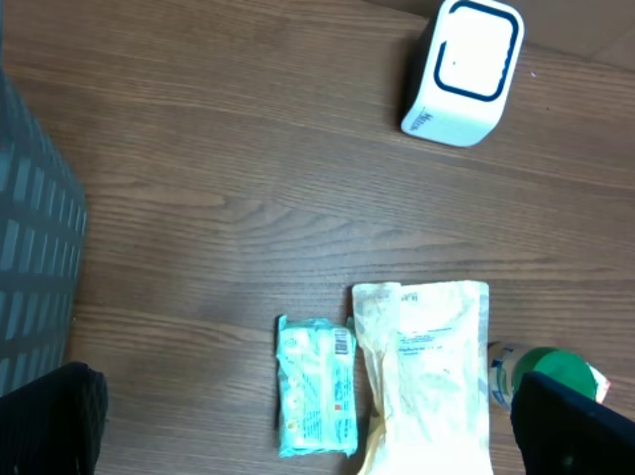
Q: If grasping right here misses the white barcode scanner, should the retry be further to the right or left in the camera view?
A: right
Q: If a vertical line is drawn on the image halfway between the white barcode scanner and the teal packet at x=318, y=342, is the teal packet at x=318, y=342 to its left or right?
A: left
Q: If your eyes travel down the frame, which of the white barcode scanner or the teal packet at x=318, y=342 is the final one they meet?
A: the teal packet
